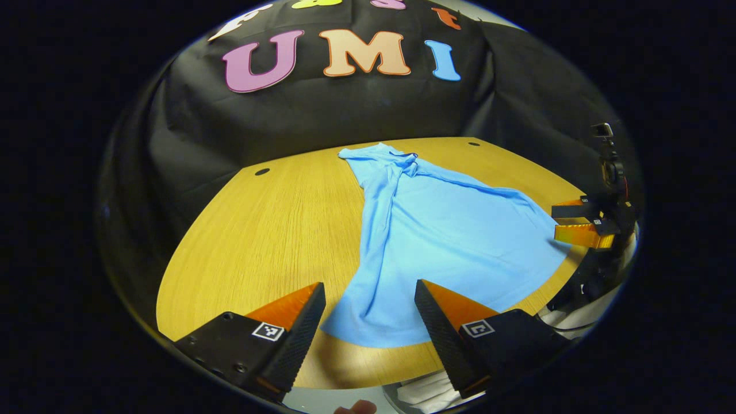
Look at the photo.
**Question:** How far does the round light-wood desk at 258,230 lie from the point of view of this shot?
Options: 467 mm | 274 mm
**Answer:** 274 mm

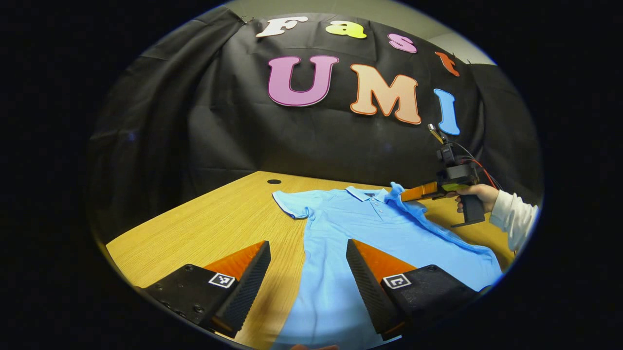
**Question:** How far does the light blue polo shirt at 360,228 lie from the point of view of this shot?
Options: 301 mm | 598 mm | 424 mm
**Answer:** 301 mm

